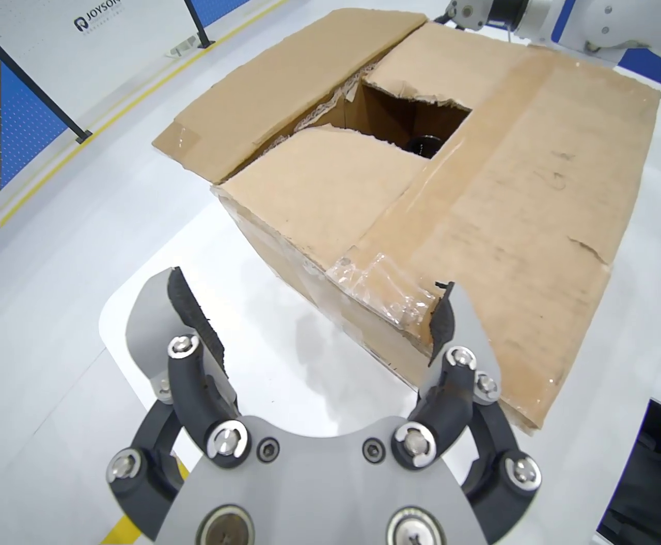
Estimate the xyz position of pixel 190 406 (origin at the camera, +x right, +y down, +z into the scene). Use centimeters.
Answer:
(-3.7, 3.7, 6.9)

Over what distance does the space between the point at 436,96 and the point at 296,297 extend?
0.790 ft

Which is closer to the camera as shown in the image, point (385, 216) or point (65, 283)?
point (385, 216)

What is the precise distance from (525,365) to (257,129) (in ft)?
0.74

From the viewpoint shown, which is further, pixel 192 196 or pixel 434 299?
pixel 192 196

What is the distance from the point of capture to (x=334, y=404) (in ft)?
0.84

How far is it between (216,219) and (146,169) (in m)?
1.59

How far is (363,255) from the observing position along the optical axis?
0.416 ft

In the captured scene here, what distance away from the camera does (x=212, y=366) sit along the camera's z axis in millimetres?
80

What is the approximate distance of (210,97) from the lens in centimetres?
22.8

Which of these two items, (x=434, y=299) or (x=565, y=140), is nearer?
(x=434, y=299)

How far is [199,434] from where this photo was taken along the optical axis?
2.61 inches

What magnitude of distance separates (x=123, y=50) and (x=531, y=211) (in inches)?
113.94

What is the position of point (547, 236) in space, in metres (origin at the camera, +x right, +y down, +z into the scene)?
(0.126, -0.022, 0.131)

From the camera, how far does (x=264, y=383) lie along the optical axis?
274mm

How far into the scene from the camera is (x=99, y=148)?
173.1 centimetres

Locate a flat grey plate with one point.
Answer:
[315,480]

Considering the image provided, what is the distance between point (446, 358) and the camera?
8.0 cm
